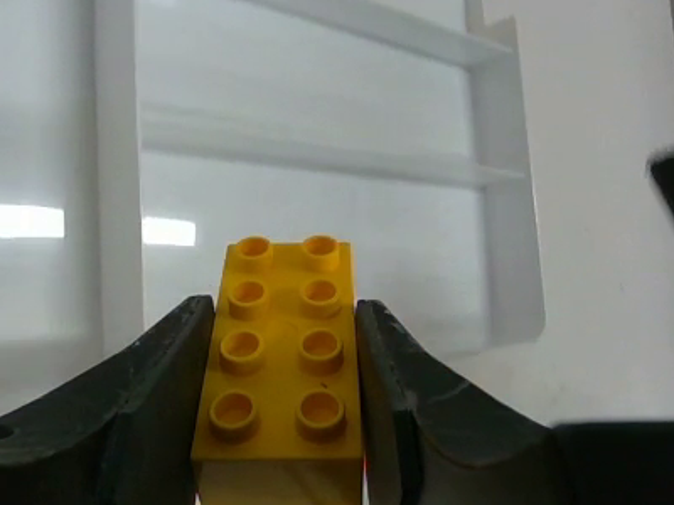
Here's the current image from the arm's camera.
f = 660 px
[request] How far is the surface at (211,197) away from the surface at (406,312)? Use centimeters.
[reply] Measured in 3D, the distance from the surface at (211,197) to the surface at (406,312) is 14 cm.
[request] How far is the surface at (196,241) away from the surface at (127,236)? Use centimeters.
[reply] Measured in 3D, the distance from the surface at (196,241) to the surface at (127,236) is 5 cm.
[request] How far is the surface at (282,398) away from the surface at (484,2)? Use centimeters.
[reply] Measured in 3D, the distance from the surface at (282,398) to the surface at (484,2) is 38 cm.
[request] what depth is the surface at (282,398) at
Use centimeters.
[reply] The z-distance from the camera to the surface at (282,398) is 12 cm.
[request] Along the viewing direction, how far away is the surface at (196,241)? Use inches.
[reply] Seen from the camera, the surface at (196,241) lies at a depth of 11 in.
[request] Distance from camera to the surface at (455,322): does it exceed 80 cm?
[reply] No
